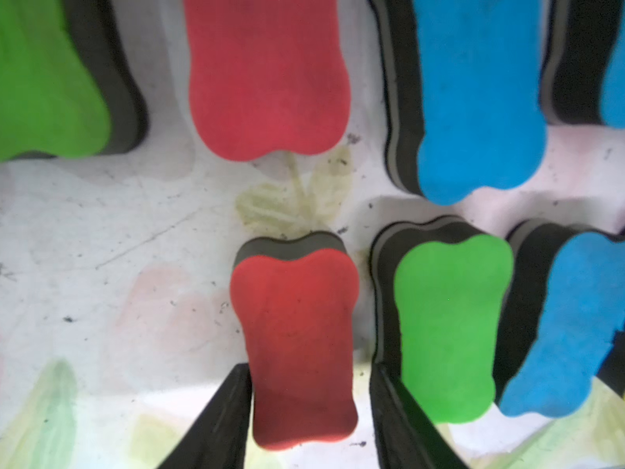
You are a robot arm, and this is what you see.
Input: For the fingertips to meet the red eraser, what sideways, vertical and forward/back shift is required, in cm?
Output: 0.4 cm left; 2.2 cm up; 0.3 cm back
